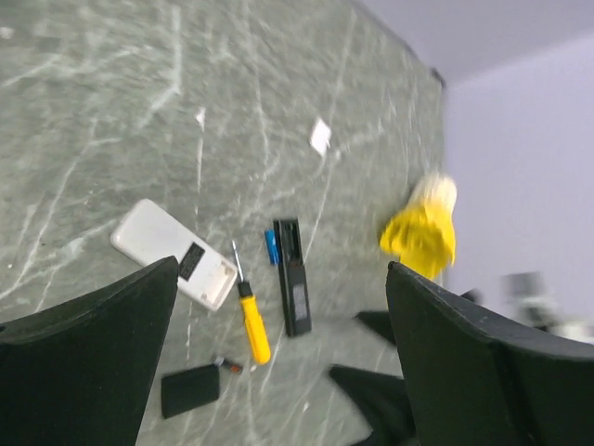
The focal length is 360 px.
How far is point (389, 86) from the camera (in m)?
0.69
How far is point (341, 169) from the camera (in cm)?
56.6
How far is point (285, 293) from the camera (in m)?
0.46
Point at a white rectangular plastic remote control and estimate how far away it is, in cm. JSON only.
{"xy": [149, 236], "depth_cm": 34.0}
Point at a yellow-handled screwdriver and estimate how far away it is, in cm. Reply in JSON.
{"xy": [254, 324], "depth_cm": 41.4}
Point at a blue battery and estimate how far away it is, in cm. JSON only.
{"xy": [271, 241], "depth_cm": 45.0}
